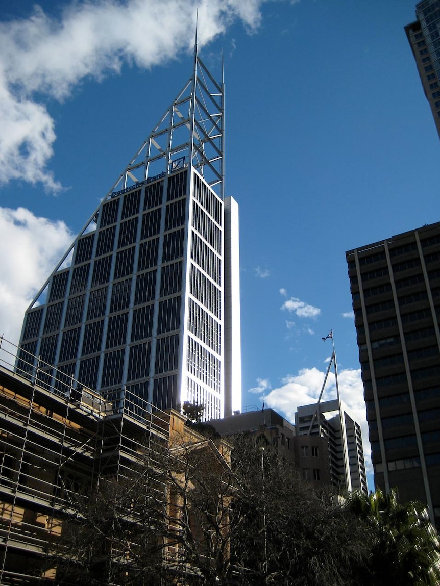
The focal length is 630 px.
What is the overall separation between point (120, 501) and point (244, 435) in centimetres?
1865

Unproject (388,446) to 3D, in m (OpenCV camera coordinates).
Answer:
(17.58, 16.01, 65.62)

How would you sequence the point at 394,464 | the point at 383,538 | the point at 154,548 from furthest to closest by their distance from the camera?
the point at 394,464 > the point at 383,538 > the point at 154,548

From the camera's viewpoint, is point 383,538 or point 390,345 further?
point 390,345

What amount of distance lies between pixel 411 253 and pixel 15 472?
2319 inches

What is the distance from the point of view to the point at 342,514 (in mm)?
28172

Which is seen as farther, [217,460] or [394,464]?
[394,464]

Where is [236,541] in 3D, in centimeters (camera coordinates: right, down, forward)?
(66, 993, 2511)

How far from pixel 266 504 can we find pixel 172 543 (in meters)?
4.04

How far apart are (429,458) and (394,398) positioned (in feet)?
23.8

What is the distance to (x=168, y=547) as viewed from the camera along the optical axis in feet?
87.8

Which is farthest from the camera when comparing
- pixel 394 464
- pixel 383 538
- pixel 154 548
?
pixel 394 464

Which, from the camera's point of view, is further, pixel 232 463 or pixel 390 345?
pixel 390 345

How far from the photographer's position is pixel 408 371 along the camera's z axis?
6838 cm

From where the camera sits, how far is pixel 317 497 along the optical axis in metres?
30.5

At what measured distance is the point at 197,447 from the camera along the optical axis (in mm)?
29859

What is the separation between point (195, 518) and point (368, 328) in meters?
47.8

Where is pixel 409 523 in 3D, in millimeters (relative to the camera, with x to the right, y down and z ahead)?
(8779, 10687, 29234)

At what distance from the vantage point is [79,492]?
88.7 ft

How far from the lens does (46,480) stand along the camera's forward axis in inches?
1110

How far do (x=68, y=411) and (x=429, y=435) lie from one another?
4637cm

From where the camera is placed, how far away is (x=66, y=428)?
96.6 ft

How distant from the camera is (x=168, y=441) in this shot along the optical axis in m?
32.3
